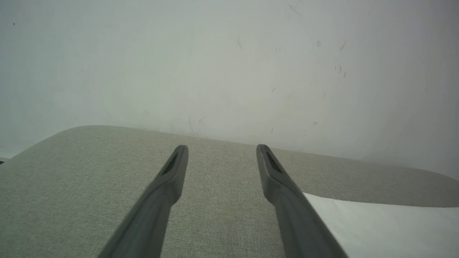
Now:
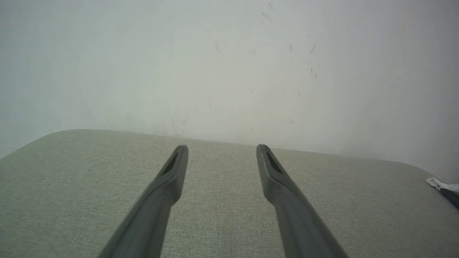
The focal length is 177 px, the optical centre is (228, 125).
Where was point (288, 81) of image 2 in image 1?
[314, 80]
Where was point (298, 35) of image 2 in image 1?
[327, 31]
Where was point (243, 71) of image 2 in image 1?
[265, 69]
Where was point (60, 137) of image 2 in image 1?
[77, 134]
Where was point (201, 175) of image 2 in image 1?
[223, 181]
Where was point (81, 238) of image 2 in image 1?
[99, 248]
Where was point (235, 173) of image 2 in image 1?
[259, 179]
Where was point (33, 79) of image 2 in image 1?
[51, 73]
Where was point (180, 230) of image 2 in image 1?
[205, 245]
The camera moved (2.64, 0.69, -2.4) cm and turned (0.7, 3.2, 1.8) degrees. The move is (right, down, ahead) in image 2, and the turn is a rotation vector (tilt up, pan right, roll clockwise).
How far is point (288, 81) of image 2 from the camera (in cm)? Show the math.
Same point in image 1: (314, 80)
Lens distortion: small
With the camera's turn undone = (314, 80) rotated by (-0.7, -3.2, -1.8) degrees = (300, 81)
Parallax in x = 300 - 288 = 12 px
Pixels from centre = 300 - 228 = 72 px
Depth = (focal length * move right - pixels from centre * move ahead) / parallax = (177 * 2.64 - 72 * (-2.4)) / 12 = (467.28 - (-172.8)) / 12 = 640.08 / 12 = 53.3 cm
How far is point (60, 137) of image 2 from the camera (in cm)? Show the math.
Same point in image 1: (77, 134)
Lens distortion: too large to triangulate
Depth: about 39.9 cm
